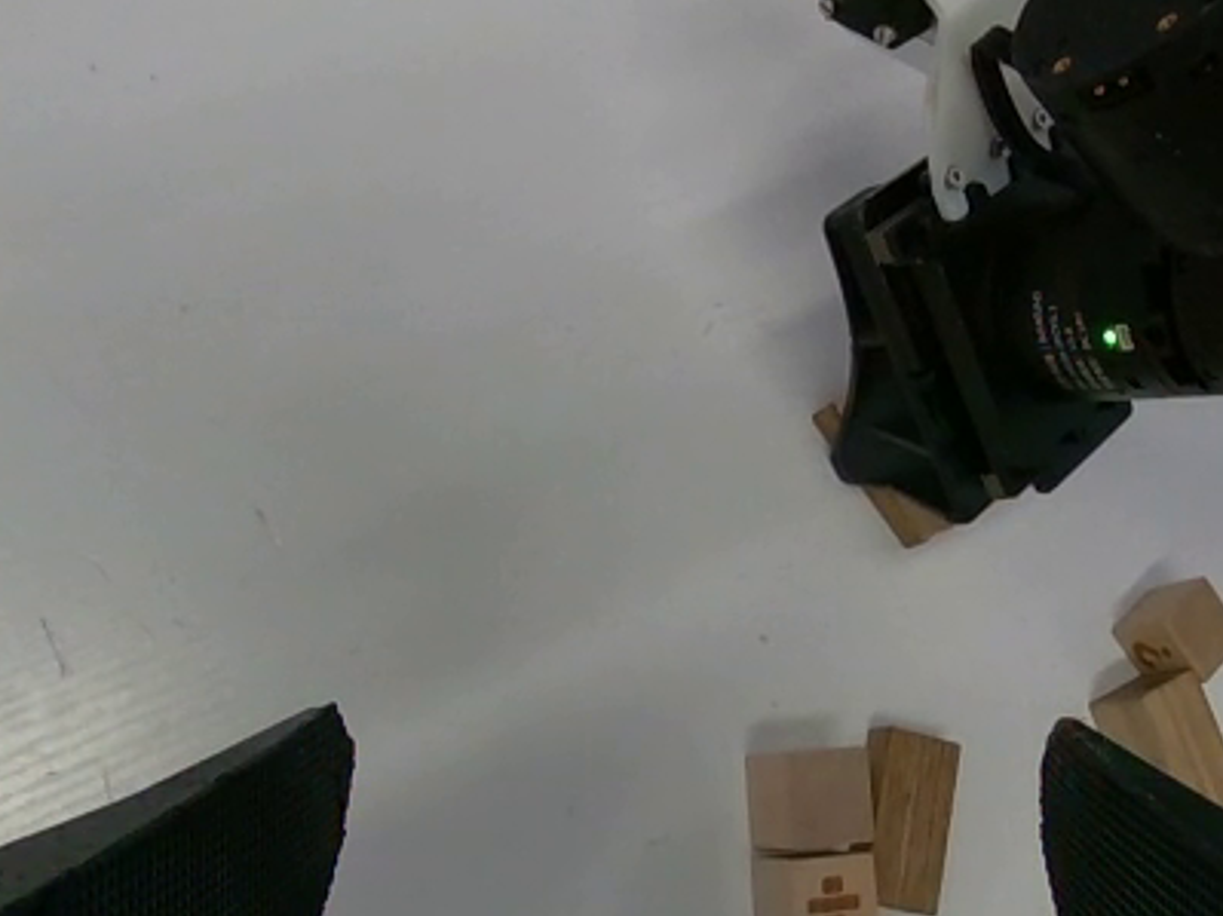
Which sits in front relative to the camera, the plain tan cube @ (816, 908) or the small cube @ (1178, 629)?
The plain tan cube.

